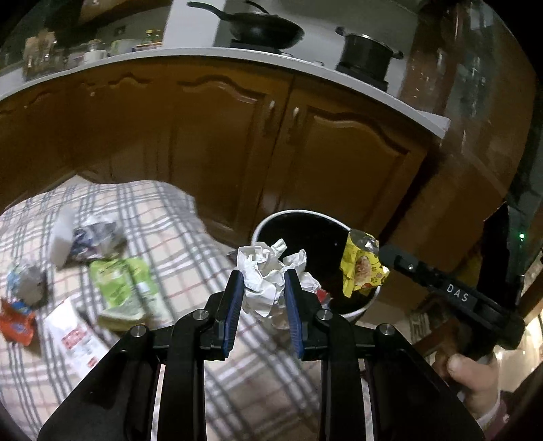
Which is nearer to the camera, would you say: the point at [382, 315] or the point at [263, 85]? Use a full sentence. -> Of the point at [382, 315] and the point at [263, 85], the one in front from the camera's view is the point at [263, 85].
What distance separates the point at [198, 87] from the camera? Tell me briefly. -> The point at [198, 87] sits 0.546 m from the camera.
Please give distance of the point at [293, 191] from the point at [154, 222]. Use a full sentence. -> The point at [293, 191] and the point at [154, 222] sit about 0.484 m from each other.
